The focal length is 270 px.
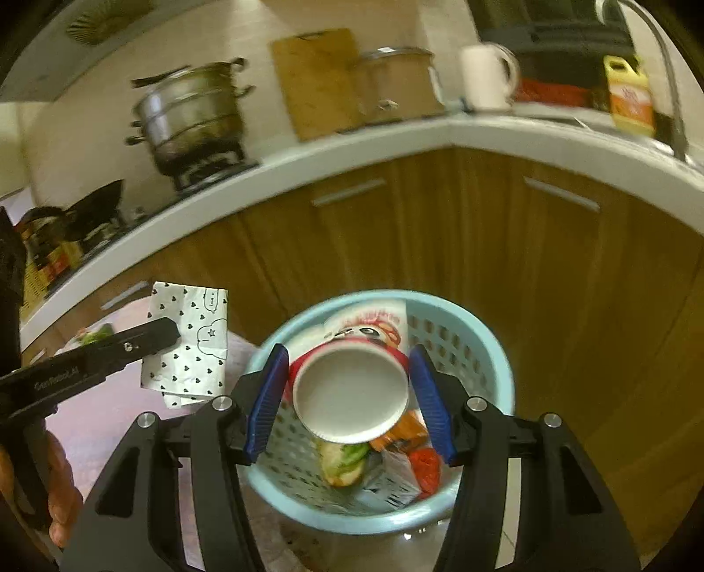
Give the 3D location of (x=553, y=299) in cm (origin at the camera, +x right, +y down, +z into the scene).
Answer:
(37.4, 2.4, 40.0)

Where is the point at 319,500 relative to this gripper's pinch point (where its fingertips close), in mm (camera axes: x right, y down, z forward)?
(-32, 171, 73)

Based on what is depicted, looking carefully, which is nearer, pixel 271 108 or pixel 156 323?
pixel 156 323

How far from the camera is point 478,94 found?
591mm

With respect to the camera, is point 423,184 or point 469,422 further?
point 423,184

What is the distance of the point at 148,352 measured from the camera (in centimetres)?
12.6

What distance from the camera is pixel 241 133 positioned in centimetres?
58.1

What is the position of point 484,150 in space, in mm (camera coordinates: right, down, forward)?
(250, -256, 418)

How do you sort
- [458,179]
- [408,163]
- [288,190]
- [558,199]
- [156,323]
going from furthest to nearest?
[458,179]
[408,163]
[288,190]
[558,199]
[156,323]

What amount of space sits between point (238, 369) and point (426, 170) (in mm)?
496

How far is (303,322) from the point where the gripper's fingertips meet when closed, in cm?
21.1

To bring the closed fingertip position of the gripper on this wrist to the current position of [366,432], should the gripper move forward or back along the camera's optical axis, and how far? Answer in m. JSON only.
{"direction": "back", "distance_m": 0.021}

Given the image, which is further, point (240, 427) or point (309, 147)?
point (309, 147)

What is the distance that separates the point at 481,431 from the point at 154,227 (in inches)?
20.27

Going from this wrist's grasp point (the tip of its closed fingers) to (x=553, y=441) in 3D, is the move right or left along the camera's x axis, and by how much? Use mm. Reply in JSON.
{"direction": "right", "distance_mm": 57}

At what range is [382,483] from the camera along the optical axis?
237 millimetres

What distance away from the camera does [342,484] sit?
0.243 meters

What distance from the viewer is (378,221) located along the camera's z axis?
539mm

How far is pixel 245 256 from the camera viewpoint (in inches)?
18.87

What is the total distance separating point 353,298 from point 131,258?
0.418 metres

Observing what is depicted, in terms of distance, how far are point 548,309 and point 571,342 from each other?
81 mm

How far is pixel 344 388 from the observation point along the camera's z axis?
0.345 feet

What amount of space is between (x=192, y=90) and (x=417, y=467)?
815 millimetres

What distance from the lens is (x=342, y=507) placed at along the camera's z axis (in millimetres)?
194

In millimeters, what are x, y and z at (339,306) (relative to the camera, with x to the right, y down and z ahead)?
(-14, 25, 338)

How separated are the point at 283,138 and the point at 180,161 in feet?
1.485

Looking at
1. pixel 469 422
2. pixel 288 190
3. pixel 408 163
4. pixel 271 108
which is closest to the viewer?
pixel 469 422
